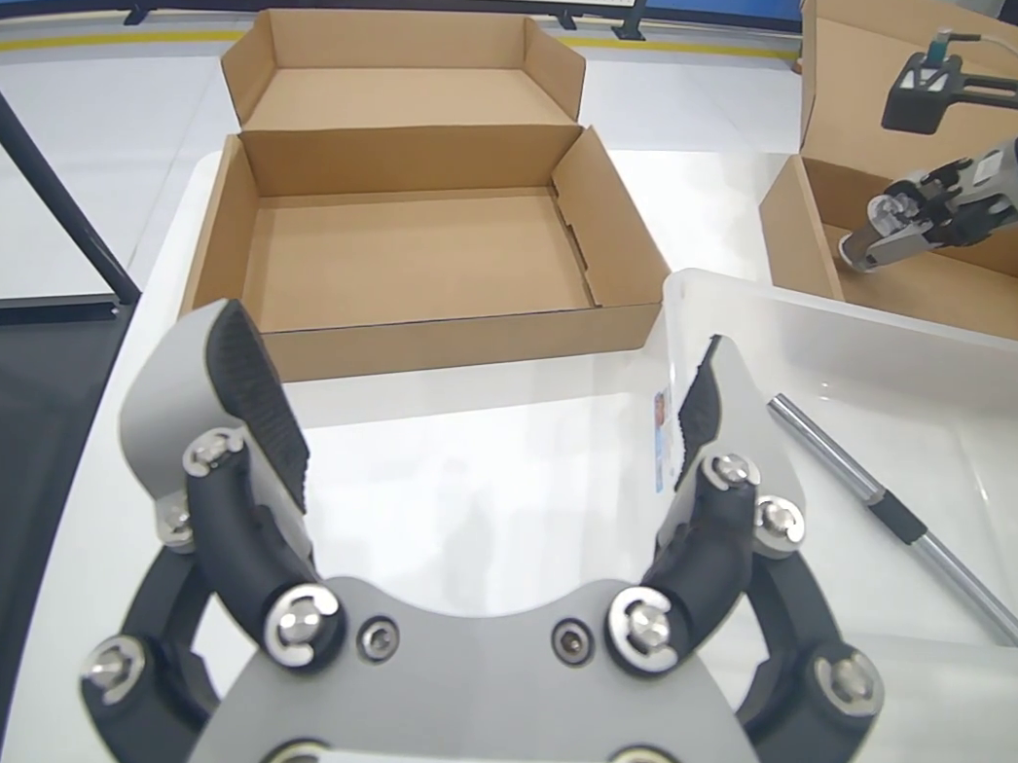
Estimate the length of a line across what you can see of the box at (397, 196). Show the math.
Real size ~ 33.9 cm
Endpoints: (212, 196), (628, 196)
Size in the image = 628 - 212 = 416 px
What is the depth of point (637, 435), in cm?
33.4
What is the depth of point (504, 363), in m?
0.37
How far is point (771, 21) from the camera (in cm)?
203.1
